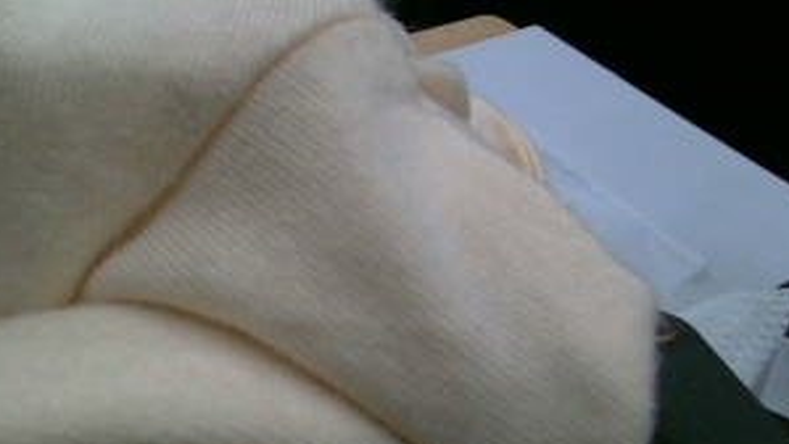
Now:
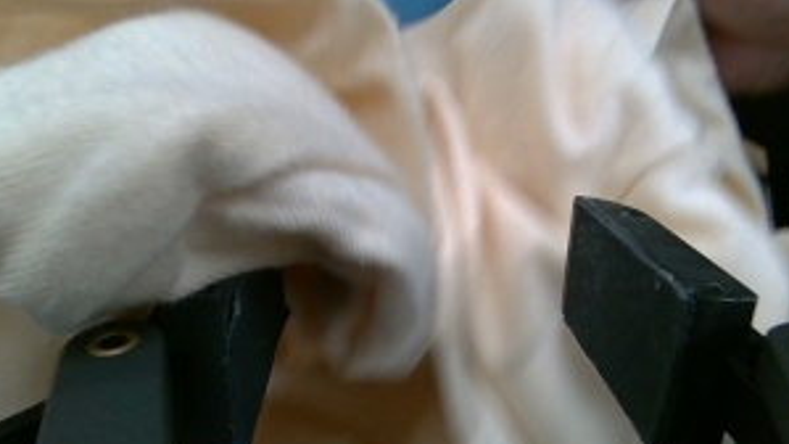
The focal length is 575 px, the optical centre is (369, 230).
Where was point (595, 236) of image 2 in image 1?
on the gripper
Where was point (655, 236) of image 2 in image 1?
on the gripper
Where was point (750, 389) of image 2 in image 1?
on the gripper
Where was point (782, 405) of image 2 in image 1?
on the gripper
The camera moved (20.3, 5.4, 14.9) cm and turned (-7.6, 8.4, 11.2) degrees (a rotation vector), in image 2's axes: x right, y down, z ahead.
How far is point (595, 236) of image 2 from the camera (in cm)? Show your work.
Match in image 1: it moves with the camera, so can't triangulate
Depth ≈ 9.4 cm
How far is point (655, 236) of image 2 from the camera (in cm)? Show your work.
Match in image 1: it moves with the camera, so can't triangulate
Depth ≈ 8.6 cm
